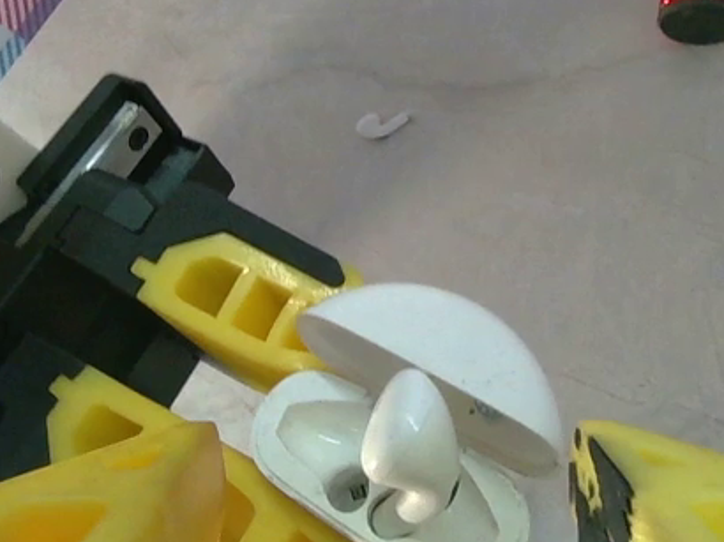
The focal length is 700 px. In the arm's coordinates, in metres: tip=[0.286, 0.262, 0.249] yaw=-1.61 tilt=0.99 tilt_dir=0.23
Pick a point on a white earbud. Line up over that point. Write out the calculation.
White earbud: pixel (410, 449)
Going straight down, the gripper lands at: (399, 459)
Gap right in the picture ~ 0.002 m
Gap up in the picture ~ 0.001 m
Picture right, in the arm's axes = (cos(yaw), sin(yaw)) = (cos(-1.61), sin(-1.61)) = (-0.039, -0.999)
Picture up, in the arm's axes = (-sin(yaw), cos(yaw)) = (0.999, -0.039)
Move = gap right * picture right + gap up * picture up = 0.002 * (-0.039, -0.999) + 0.001 * (0.999, -0.039) = (0.001, -0.002) m
New position = tip + move = (0.286, 0.262) + (0.001, -0.002) = (0.287, 0.260) m
Length of the move = sqrt(0.001**2 + (-0.002)**2) = 0.002 m
Lined up already (within 0.02 m)? 0.002 < 0.02, so yes
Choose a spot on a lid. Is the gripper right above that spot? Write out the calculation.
Lid: pixel (375, 331)
Going straight down, the gripper lands at: (399, 459)
Gap right in the picture ~ -0.005 m
Gap up in the picture ~ 0.019 m
Picture right, in the arm's axes = (cos(yaw), sin(yaw)) = (cos(-1.61), sin(-1.61)) = (-0.039, -0.999)
Picture up, in the arm's axes = (-sin(yaw), cos(yaw)) = (0.999, -0.039)
Move = gap right * picture right + gap up * picture up = -0.005 * (-0.039, -0.999) + 0.019 * (0.999, -0.039) = (0.019, 0.004) m
New position = tip + move = (0.286, 0.262) + (0.019, 0.004) = (0.305, 0.266) m
Length of the move = sqrt(0.019**2 + 0.004**2) = 0.019 m
Lined up (within 0.02 m)? 0.019 < 0.02, so yes
